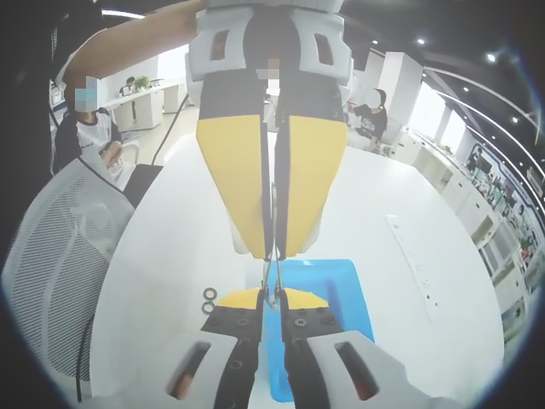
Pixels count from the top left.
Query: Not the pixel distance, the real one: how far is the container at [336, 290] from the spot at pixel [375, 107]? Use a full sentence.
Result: In the real scene, the container at [336, 290] and the spot at pixel [375, 107] are separated by 206 cm, point to point.
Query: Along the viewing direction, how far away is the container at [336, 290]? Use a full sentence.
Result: The container at [336, 290] is at a depth of 24 cm.
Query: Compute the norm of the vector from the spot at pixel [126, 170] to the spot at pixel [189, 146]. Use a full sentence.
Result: In the real scene, the spot at pixel [126, 170] and the spot at pixel [189, 146] are separated by 46 cm, point to point.
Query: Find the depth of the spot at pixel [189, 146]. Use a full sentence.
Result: The spot at pixel [189, 146] has a depth from the camera of 51 cm.
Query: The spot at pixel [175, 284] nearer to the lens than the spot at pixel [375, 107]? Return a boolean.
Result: True
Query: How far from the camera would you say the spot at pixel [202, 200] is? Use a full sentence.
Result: The spot at pixel [202, 200] lies at roughly 34 cm from the camera.
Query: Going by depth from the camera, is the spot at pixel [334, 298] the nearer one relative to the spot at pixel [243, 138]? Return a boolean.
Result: False
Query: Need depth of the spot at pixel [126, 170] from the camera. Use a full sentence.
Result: The spot at pixel [126, 170] appears at a camera distance of 64 cm.
